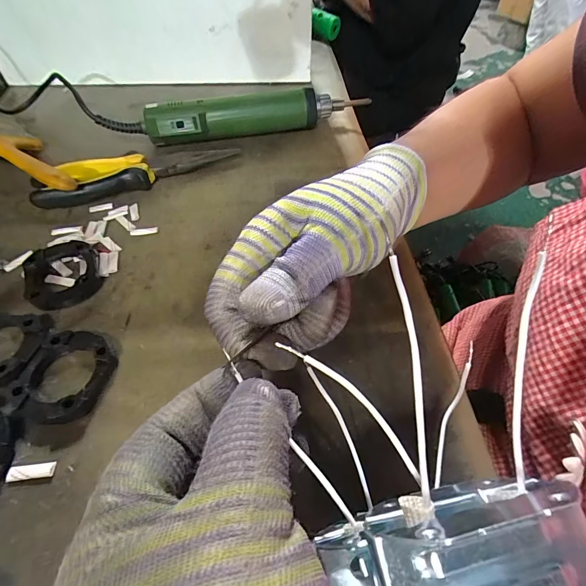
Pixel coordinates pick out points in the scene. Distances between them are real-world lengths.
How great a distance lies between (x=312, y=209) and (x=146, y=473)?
0.405ft

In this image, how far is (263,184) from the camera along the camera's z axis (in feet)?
1.14

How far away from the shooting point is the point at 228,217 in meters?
0.32

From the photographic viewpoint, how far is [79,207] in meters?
0.32

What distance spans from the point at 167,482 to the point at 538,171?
1.162 ft

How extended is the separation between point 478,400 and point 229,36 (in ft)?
1.61

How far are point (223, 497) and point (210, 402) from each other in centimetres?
5.1

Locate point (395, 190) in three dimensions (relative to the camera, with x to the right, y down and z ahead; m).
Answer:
(0.054, -0.054, 0.186)

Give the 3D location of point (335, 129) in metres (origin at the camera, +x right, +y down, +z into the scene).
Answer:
(0.049, -0.189, 0.406)

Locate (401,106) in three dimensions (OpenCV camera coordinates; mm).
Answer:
(299, -512, 963)

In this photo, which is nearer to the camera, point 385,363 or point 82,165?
point 385,363

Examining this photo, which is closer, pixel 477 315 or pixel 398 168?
pixel 398 168

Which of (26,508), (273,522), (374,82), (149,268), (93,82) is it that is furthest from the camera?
(374,82)

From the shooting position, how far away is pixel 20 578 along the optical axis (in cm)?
16.2

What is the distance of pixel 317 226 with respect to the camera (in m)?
0.16

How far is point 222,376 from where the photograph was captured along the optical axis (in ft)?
0.46

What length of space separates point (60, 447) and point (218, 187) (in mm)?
245

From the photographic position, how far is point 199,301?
260 millimetres

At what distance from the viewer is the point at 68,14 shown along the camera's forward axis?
394mm

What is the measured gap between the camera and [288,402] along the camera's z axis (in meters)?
0.14

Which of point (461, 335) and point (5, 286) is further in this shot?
point (461, 335)

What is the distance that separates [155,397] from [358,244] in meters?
0.15

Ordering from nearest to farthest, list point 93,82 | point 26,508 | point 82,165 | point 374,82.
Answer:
point 26,508 → point 82,165 → point 93,82 → point 374,82
